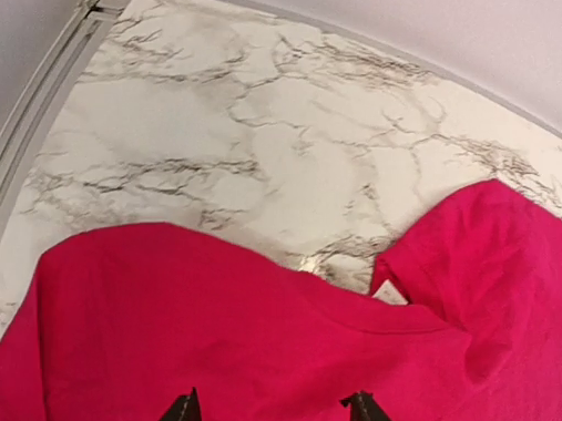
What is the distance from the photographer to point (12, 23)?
0.24 m

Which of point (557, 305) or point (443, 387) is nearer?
point (443, 387)

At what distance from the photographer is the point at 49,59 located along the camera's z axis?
28.6 centimetres

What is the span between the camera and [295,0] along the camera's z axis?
0.33 meters

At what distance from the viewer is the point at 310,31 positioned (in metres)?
0.32

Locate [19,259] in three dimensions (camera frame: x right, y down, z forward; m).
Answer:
(-0.182, 0.034, 0.216)

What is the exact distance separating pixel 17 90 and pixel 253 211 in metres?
0.25

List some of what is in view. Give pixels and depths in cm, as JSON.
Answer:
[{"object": "garment", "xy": [242, 331], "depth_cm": 22.2}]

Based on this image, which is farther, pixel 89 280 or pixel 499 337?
pixel 499 337

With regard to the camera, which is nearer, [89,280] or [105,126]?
[89,280]

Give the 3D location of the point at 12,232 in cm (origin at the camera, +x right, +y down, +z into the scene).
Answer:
(-19.2, 1.5, 22.0)

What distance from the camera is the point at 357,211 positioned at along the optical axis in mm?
271

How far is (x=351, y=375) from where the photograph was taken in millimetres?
225

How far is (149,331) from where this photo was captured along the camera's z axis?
21.3 centimetres

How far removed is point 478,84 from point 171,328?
36.9 centimetres

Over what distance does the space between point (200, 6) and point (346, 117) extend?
0.17m

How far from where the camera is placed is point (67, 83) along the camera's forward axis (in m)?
0.27

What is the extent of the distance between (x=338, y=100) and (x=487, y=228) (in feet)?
0.54
